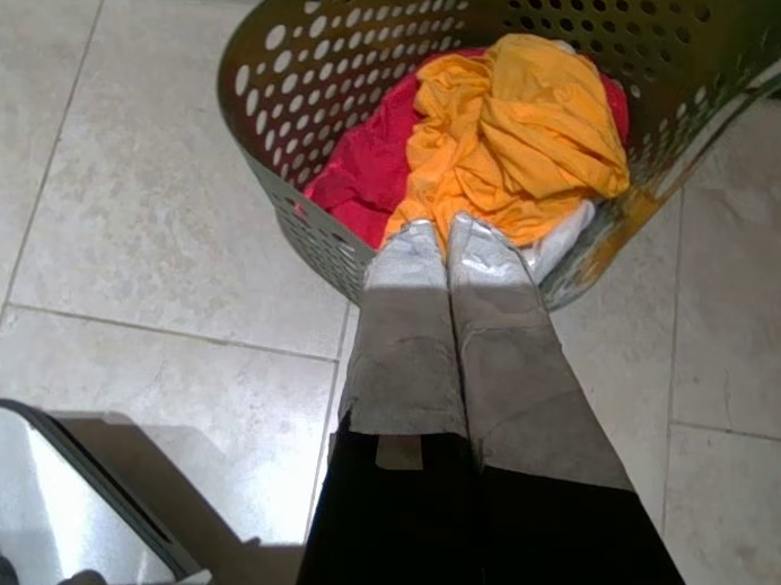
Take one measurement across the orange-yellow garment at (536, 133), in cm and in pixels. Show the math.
Physical span: about 18.9 cm
Edges: (410, 173), (609, 111)
Span in pixels = sqrt((609 - 410)^2 + (173 - 111)^2) = 208 px
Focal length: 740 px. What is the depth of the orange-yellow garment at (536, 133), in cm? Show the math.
Distance from the camera = focal length * physical span / span in pixels = 740 * 18.9 / 208 = 67.2 cm
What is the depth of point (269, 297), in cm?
74.2
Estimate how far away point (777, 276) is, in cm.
79.4
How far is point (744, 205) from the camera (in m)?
0.813
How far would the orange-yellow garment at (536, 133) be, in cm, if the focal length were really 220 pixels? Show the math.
Distance from the camera = focal length * physical span / span in pixels = 220 * 18.9 / 208 = 20.0 cm
